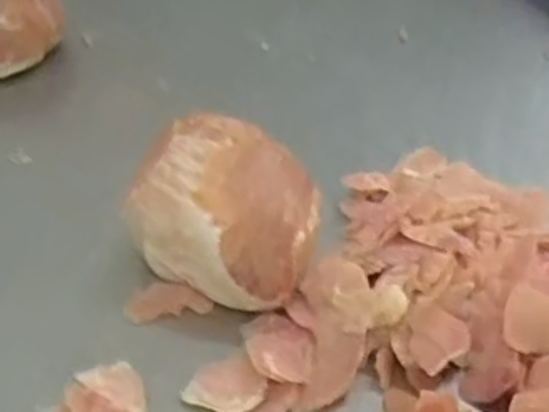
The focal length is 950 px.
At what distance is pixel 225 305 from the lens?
0.665 meters

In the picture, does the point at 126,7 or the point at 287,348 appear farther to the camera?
the point at 126,7

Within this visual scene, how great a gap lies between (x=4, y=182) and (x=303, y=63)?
0.972 feet

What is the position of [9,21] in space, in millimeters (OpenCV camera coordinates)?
(-238, -166, 854)

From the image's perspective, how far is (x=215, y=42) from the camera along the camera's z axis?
35.61 inches

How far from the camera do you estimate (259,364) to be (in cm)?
61.9

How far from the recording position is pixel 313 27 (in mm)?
910

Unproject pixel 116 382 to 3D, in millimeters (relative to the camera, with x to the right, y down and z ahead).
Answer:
(-106, 118, 635)

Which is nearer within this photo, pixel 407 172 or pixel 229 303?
pixel 229 303

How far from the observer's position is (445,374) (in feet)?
2.016

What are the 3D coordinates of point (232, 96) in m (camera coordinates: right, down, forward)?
(-0.039, -0.100, 0.873)

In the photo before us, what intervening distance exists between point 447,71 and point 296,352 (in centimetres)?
34.3

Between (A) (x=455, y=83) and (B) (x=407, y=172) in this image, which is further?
(A) (x=455, y=83)

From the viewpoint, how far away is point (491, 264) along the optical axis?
63.5 centimetres

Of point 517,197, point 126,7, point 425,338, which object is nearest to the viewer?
point 425,338

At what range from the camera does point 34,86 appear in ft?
2.880

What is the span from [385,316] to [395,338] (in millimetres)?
15

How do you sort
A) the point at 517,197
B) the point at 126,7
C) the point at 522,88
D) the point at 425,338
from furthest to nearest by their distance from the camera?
the point at 126,7 > the point at 522,88 > the point at 517,197 > the point at 425,338

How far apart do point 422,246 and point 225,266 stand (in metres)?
0.134

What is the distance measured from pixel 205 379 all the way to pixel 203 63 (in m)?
0.360

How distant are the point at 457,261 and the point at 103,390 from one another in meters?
0.251

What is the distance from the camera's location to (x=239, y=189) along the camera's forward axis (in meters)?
0.643

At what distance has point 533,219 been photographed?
0.692m
